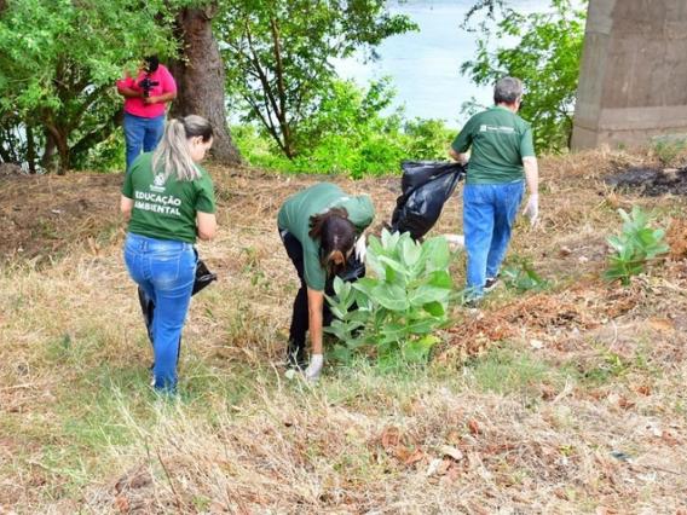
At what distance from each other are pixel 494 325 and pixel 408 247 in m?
0.80

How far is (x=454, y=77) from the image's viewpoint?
1032 inches

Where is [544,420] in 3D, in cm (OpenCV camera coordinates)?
(81, 65, 382)

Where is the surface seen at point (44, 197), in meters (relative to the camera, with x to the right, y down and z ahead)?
(-3.00, -0.60, 9.51)

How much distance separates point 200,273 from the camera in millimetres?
5339

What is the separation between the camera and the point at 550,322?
5220 millimetres

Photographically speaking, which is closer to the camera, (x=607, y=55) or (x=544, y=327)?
(x=544, y=327)

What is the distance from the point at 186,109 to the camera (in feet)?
37.5

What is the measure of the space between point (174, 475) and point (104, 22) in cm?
468

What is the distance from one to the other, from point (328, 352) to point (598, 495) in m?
2.40

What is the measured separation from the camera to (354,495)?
3379mm

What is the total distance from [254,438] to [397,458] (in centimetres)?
59

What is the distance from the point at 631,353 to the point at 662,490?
1.25 metres

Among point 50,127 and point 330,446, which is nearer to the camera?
point 330,446

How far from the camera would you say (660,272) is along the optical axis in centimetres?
554

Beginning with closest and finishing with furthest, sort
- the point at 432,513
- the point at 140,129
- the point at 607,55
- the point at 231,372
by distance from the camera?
the point at 432,513, the point at 231,372, the point at 140,129, the point at 607,55

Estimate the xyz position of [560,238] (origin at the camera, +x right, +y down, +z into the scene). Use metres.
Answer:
(1.82, -0.16, 7.97)

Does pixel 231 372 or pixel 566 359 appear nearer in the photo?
pixel 566 359

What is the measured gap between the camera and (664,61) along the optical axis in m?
12.1

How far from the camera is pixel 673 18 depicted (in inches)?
471

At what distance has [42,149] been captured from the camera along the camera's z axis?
1533 centimetres

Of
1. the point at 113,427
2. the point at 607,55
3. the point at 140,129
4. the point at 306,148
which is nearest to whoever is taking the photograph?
the point at 113,427

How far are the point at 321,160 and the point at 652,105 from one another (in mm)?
4382
